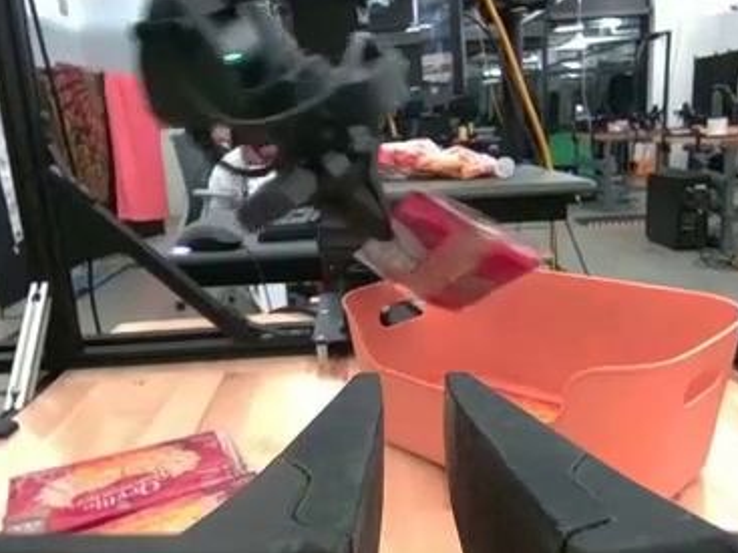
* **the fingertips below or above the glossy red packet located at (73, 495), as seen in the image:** above
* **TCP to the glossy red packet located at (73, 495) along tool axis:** 29 cm
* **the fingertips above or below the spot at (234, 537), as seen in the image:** above
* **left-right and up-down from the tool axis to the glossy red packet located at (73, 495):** 22 cm to the left, then 25 cm down
